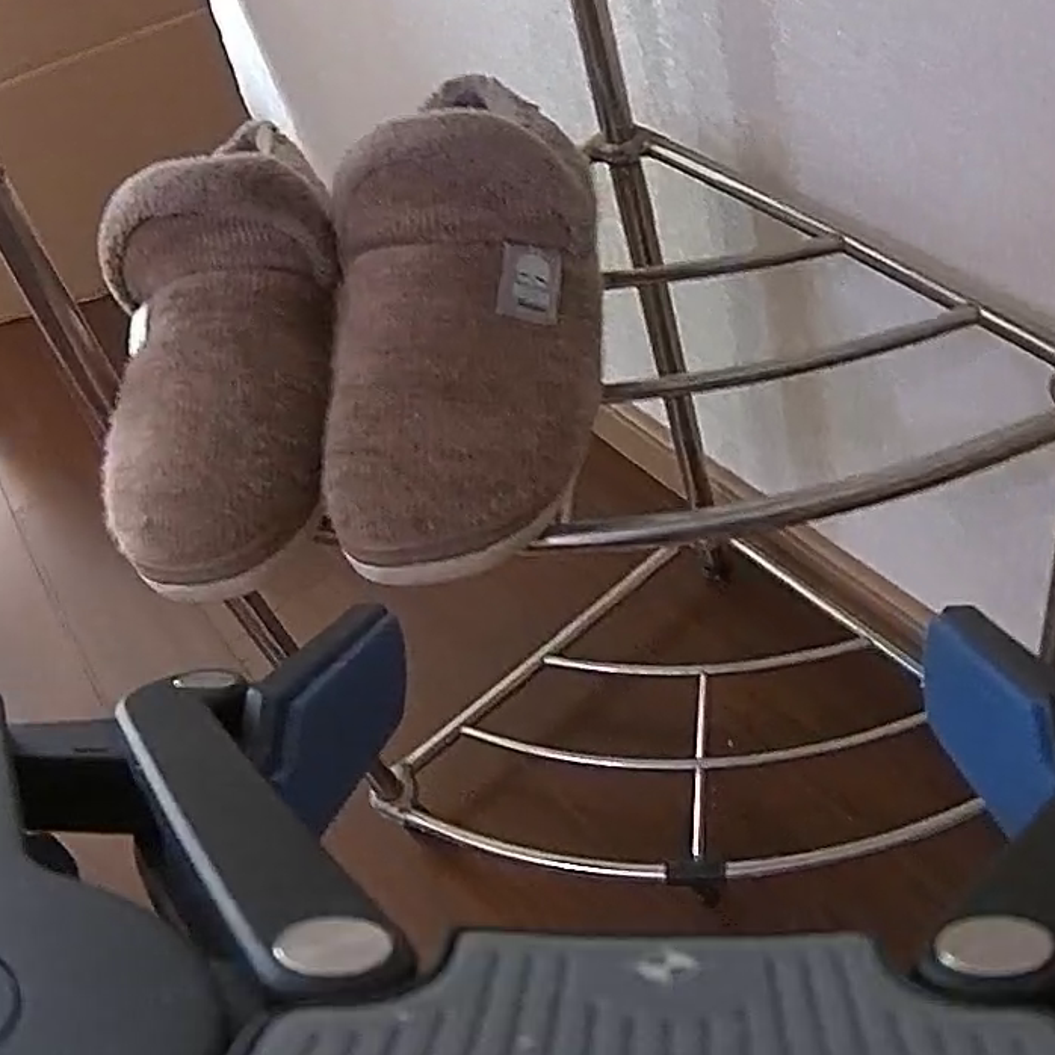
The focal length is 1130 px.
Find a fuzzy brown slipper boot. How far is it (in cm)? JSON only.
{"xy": [464, 210], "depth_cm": 45.8}
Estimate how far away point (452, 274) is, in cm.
45.2
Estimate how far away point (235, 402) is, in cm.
43.7
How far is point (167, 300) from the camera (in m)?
0.451
